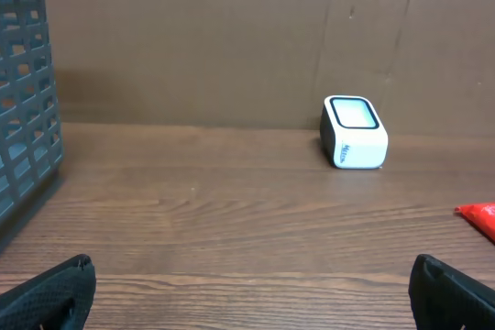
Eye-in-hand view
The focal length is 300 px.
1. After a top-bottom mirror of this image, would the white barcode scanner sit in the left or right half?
Right
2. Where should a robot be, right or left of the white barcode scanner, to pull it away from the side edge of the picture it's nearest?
Left
